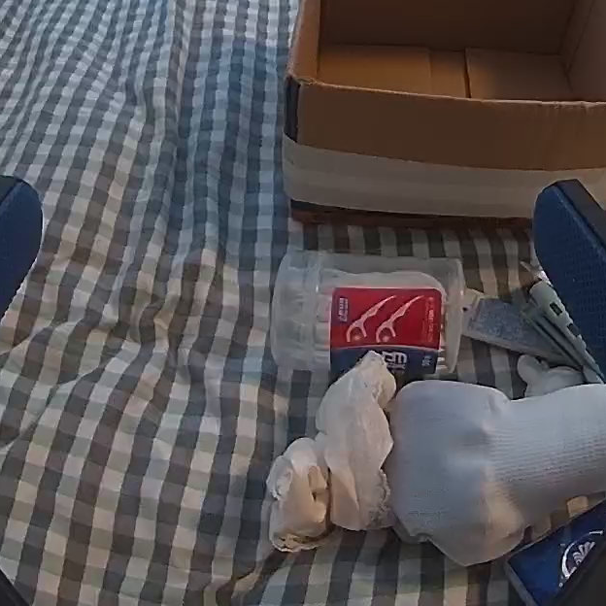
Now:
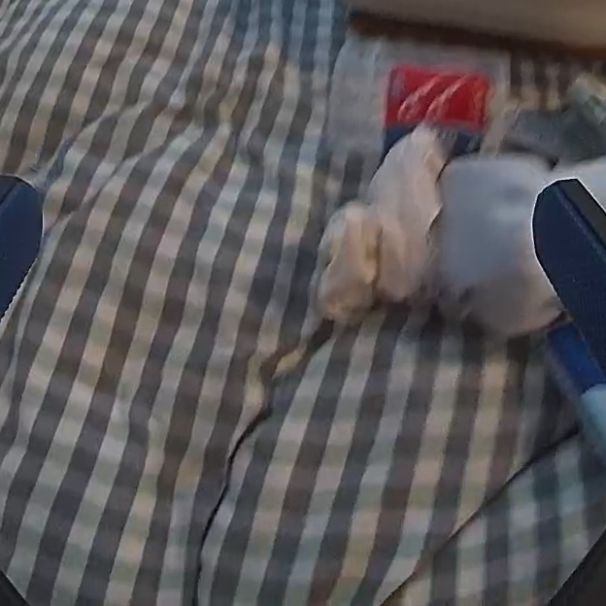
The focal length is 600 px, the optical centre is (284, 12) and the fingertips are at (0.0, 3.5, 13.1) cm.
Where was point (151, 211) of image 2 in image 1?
[91, 443]
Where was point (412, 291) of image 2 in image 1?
[366, 525]
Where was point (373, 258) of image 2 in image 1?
[324, 499]
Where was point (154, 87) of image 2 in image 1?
[86, 300]
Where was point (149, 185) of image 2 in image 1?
[87, 415]
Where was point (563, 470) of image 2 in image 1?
out of view
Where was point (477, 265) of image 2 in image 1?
[433, 509]
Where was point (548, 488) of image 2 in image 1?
out of view
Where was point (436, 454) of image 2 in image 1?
out of view
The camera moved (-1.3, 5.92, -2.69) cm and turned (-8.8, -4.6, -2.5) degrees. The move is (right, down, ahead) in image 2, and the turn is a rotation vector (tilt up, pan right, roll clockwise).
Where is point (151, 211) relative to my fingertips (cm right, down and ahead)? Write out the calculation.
Match in image 1: (91, 443)
Lens distortion: too large to triangulate
Depth: about 25.5 cm
Right of the camera: about -6.0 cm
Down from the camera: about 8.9 cm
Offset = (right, down, depth) - fingertips = (-6.0, 8.9, 25.5) - (0.0, 3.5, 13.1) = (-6.0, 5.4, 12.4) cm
Is that point where the fingertips would close? no
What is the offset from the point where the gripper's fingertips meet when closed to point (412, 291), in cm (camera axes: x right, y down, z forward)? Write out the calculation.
Match in image 1: (366, 525)
Lens distortion: too large to triangulate
Depth: about 21.9 cm
Right of the camera: about 5.1 cm
Down from the camera: about 11.2 cm
Offset = (right, down, depth) - fingertips = (5.1, 11.2, 21.9) - (0.0, 3.5, 13.1) = (5.1, 7.7, 8.8) cm
Is that point where the fingertips would close? no
